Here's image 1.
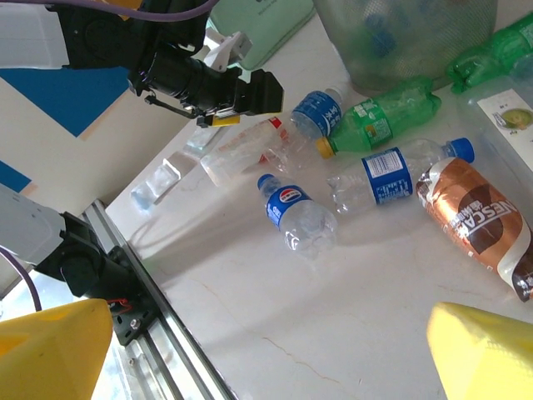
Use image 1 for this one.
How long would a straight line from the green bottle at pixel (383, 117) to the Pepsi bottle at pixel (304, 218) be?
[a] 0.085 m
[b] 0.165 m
[b] 0.165 m
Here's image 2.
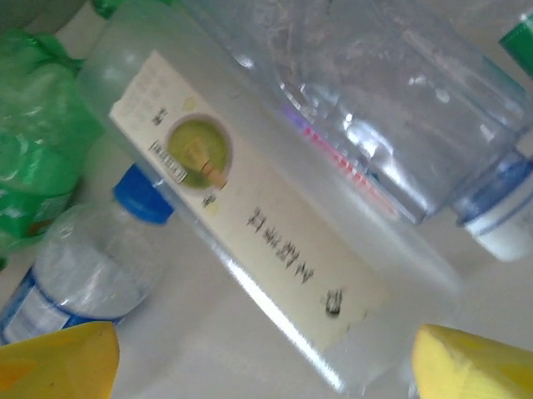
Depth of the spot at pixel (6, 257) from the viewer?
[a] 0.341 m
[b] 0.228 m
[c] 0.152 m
[b] 0.228 m
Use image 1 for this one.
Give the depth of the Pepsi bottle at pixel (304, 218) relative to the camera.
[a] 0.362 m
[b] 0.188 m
[a] 0.362 m
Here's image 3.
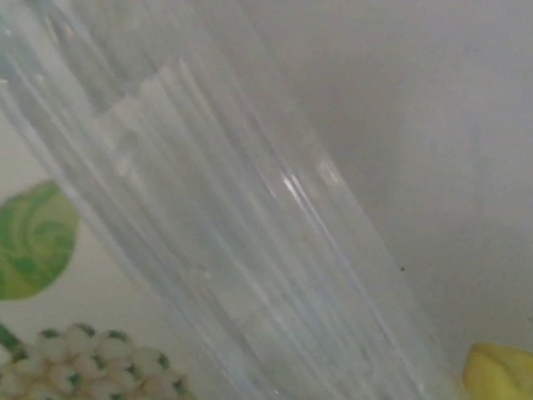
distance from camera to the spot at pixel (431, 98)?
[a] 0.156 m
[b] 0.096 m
[b] 0.096 m
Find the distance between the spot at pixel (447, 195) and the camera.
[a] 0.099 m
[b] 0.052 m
[a] 0.099 m
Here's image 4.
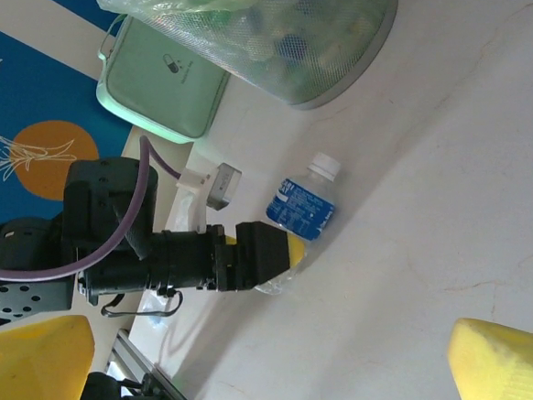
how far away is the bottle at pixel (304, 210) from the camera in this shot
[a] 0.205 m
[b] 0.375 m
[b] 0.375 m
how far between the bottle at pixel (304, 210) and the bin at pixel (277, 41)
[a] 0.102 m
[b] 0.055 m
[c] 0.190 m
[c] 0.190 m
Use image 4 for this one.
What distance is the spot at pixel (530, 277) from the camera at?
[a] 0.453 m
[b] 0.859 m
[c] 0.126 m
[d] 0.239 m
[d] 0.239 m
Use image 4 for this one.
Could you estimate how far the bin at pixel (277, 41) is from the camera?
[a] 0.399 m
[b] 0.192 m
[a] 0.399 m
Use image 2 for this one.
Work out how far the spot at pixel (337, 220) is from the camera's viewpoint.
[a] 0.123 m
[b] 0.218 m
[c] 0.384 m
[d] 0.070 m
[a] 0.123 m
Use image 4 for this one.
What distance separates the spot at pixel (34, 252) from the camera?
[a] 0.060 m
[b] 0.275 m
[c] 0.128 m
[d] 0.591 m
[b] 0.275 m
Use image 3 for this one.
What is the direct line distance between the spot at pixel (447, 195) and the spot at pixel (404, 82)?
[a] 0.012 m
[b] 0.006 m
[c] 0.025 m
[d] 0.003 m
[c] 0.025 m
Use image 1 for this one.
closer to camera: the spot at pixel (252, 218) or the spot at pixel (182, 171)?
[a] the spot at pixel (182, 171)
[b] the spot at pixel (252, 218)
[b] the spot at pixel (252, 218)
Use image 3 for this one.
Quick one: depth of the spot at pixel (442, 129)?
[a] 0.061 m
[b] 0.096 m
[b] 0.096 m
